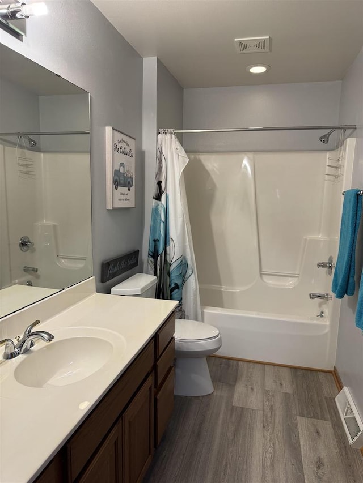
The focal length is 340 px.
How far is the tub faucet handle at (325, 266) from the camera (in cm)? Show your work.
Opposite edges: (330, 256), (330, 275)
Physical span ≈ 15.8 cm
Apparent span = 275 - 256 = 19 px
Distance from the camera = focal length × physical span / apparent span = 340 × 15.8 / 19 = 282.7 cm
